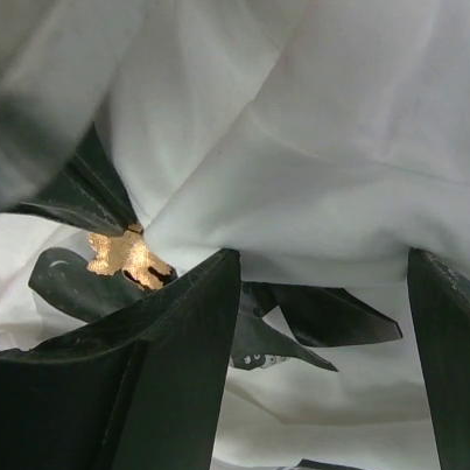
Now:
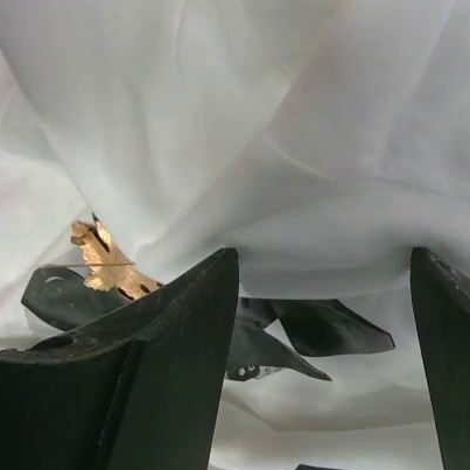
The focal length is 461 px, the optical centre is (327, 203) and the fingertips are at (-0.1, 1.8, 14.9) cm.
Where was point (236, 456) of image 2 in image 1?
[239, 448]
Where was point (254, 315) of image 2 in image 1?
[254, 302]
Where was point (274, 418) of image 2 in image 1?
[280, 409]
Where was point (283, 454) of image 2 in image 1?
[287, 448]
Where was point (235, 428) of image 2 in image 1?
[239, 419]
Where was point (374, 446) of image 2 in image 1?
[381, 442]
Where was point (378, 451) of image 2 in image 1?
[385, 448]
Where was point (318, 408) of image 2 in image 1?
[325, 401]
